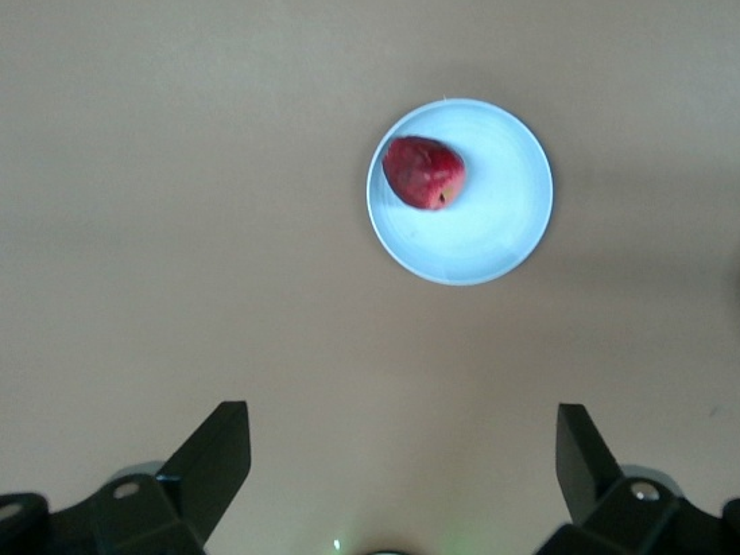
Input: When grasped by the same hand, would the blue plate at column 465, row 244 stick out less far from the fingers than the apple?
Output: No
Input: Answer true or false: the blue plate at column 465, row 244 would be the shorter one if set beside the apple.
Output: False
